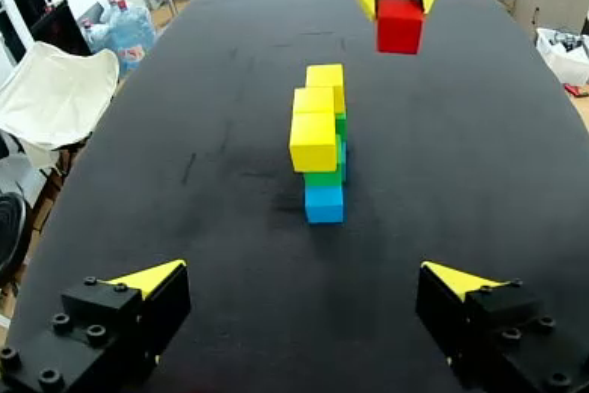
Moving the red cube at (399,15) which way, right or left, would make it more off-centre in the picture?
right
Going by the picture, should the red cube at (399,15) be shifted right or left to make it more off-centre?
right
